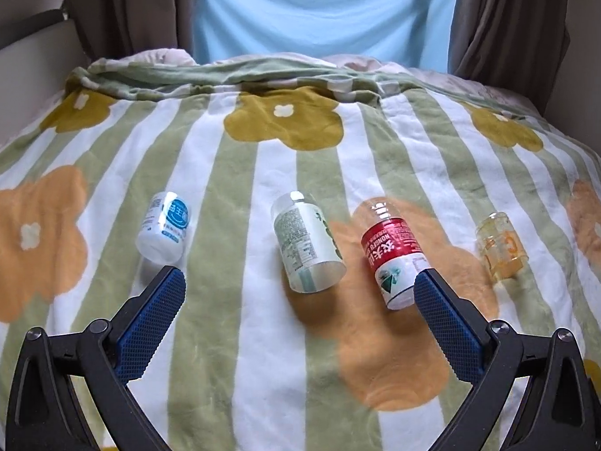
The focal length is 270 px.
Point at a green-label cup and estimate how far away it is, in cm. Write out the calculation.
Pixel: (307, 248)
Edge pixels: (280, 250), (331, 233)
Size in pixels = √((331 - 280)² + (250 - 233)²) = 54 px
Physical size ≈ 5.7 cm
Depth = focal length · physical size / size in pixels = 270 · 5.7 / 54 = 28.5 cm
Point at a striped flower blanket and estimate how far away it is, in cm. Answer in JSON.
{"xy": [230, 346], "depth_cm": 23.8}
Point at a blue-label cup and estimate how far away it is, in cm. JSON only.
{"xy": [165, 227], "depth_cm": 28.7}
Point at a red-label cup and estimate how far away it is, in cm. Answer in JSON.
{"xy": [392, 257], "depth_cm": 27.2}
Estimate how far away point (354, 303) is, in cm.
28.4
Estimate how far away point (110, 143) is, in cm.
43.8
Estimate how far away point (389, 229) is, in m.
0.294
